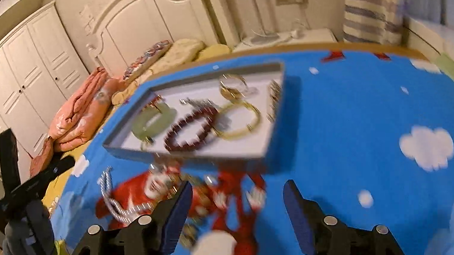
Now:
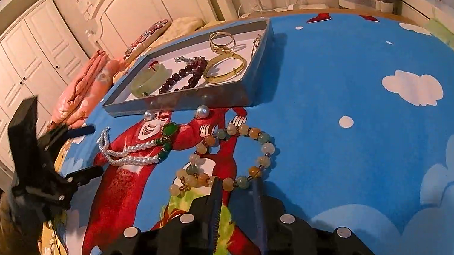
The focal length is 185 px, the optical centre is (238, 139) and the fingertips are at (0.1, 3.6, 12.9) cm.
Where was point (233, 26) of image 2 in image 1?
[243, 66]
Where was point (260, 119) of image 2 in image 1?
[279, 192]
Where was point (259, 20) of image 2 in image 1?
[271, 61]
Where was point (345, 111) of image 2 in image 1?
[364, 183]
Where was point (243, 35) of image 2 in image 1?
[255, 77]
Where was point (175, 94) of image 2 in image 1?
[185, 155]
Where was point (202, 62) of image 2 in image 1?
[210, 110]
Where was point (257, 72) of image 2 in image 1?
[275, 135]
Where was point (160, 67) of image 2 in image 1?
[164, 107]
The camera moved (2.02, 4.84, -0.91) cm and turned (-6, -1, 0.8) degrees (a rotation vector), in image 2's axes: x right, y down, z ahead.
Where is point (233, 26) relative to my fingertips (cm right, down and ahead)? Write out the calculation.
Same point in image 1: (243, 66)
Lens distortion: too large to triangulate
Estimated depth ≈ 27.1 cm
Right of the camera ≈ -0.8 cm
Down from the camera ≈ -19.2 cm
From the fingertips = (right, down, depth) - fingertips = (-0.8, -19.2, 27.1) - (0.1, 3.6, 12.9) = (-0.9, -22.8, 14.2) cm
If I closed now, would that point be between the fingertips? no
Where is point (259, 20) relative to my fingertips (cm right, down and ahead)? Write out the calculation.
Same point in image 1: (271, 61)
Lens distortion: large, but it has little effect on this depth
With the camera's turn undone = (271, 61) rotated by (6, 1, -0.8) degrees = (275, 36)
Shift in x = 275 - 259 = 16 px
Pixels from centre = 275 - 238 = 37 px
Depth = (focal length × move right - pixels from centre × move ahead) / shift = (185 × 2.02 - 37 × (-0.91)) / 16 = (373.7 - (-33.67)) / 16 = 407.37 / 16 = 25.5 cm
Right of the camera ≈ 3.5 cm
Down from the camera ≈ -19.5 cm
From the fingertips = (right, down, depth) - fingertips = (3.5, -19.5, 25.5) - (0.1, 3.6, 12.9) = (3.4, -23.1, 12.6) cm
If I closed now, would that point be between the fingertips? no
